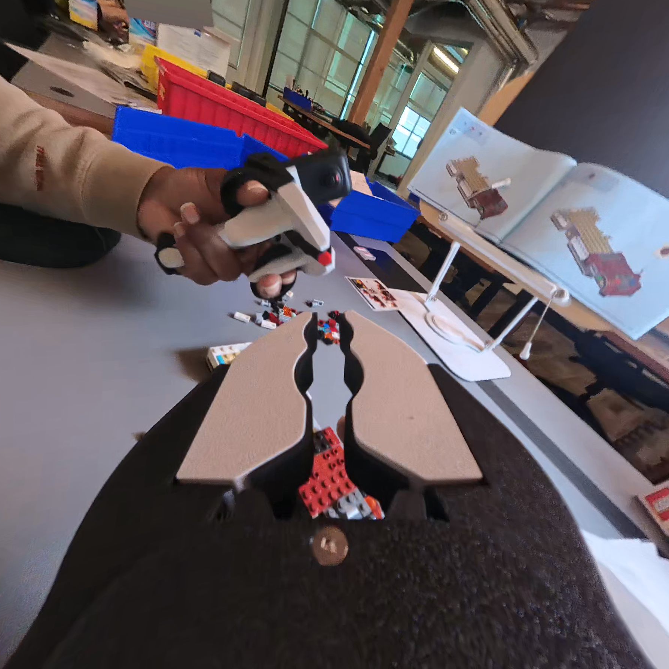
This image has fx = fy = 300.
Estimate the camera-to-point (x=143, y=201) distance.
246 mm

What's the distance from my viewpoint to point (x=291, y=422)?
75 mm

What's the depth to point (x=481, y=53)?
4105 mm

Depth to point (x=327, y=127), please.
2993 mm

